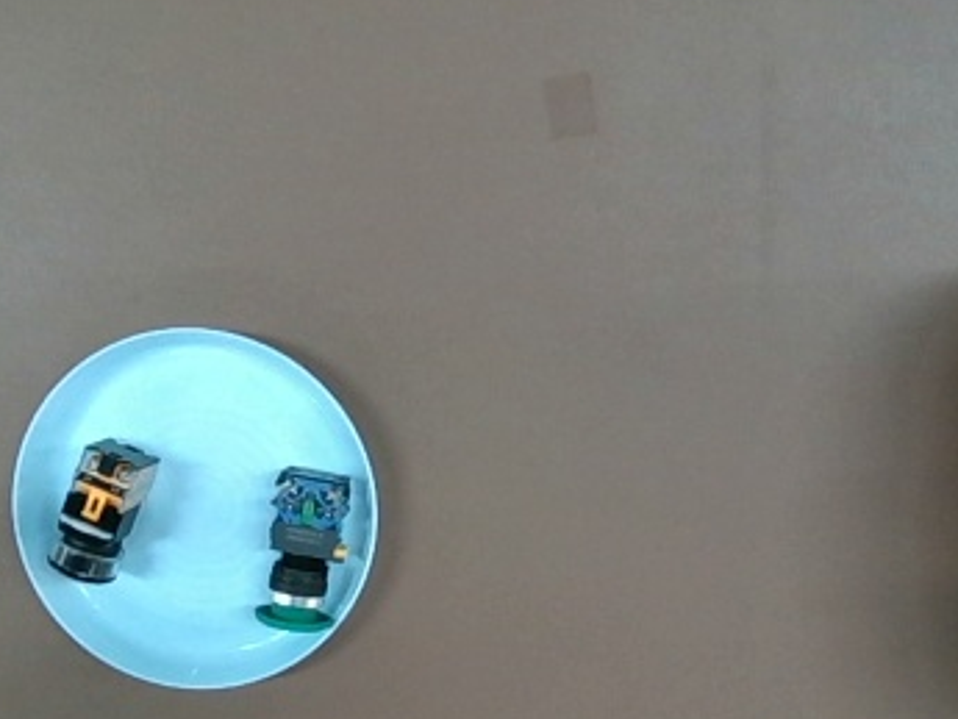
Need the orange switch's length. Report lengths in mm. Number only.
70
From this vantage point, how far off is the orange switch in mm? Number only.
521
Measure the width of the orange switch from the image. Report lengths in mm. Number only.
33
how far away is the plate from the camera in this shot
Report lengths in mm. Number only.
544
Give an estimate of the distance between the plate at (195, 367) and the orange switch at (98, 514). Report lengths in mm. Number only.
87
